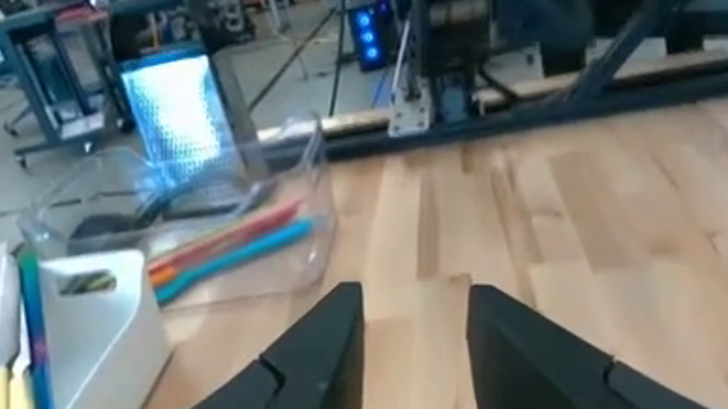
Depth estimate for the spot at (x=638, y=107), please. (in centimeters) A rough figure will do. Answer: 68 centimeters
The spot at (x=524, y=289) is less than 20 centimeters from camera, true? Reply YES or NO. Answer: NO
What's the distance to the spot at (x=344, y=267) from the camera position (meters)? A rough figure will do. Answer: 0.53 meters
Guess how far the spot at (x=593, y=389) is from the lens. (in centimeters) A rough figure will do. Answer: 7 centimeters
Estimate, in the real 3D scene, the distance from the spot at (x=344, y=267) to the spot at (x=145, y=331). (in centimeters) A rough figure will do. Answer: 17 centimeters
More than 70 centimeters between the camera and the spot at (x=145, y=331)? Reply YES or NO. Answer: NO
